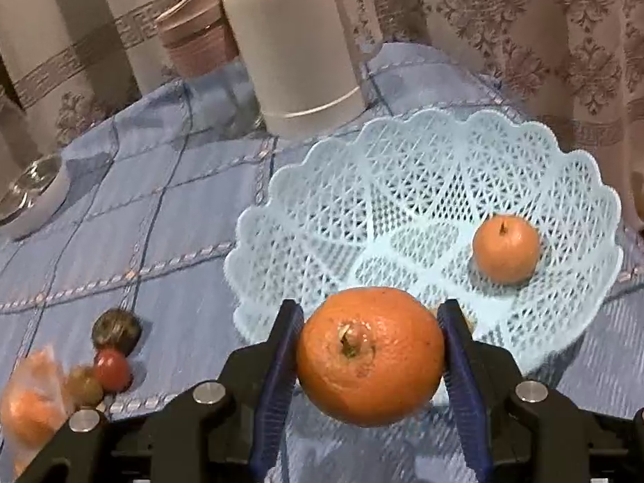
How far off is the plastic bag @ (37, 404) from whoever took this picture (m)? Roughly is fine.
The depth is 0.19m.
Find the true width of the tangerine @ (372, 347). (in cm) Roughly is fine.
4cm wide.
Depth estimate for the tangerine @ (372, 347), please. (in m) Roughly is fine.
Close to 0.09m.
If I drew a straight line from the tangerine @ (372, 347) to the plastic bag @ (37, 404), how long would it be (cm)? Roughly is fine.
roughly 25cm
